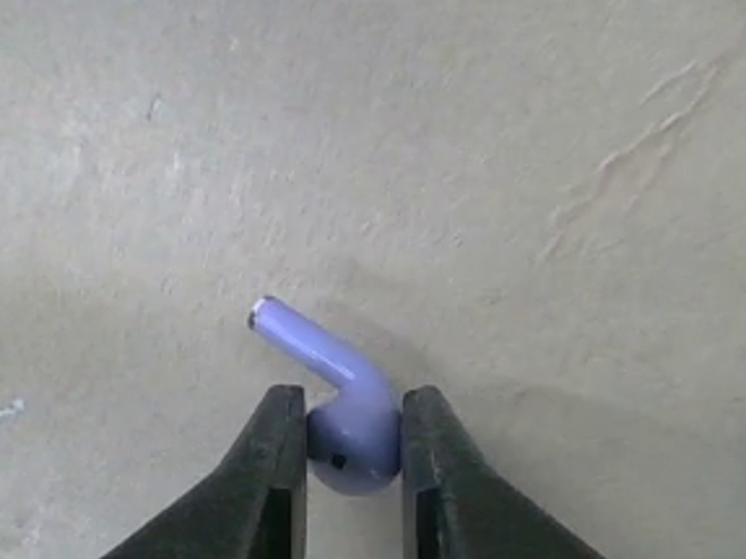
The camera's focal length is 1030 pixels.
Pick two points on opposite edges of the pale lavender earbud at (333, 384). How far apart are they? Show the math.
Physical size: about 3.1 cm
Endpoints: (304, 315), (379, 490)
Apparent size = sqrt((379 - 304)^2 + (490 - 315)^2) = 190 px
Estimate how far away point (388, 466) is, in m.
0.15
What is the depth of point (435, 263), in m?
0.17
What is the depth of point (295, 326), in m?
0.16
